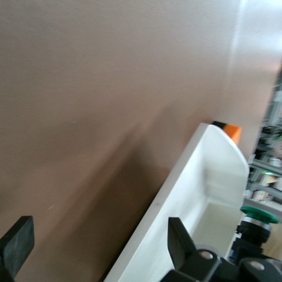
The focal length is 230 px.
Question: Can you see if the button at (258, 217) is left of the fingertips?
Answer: No

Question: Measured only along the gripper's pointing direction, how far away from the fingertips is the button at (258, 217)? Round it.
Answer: 0.19 meters

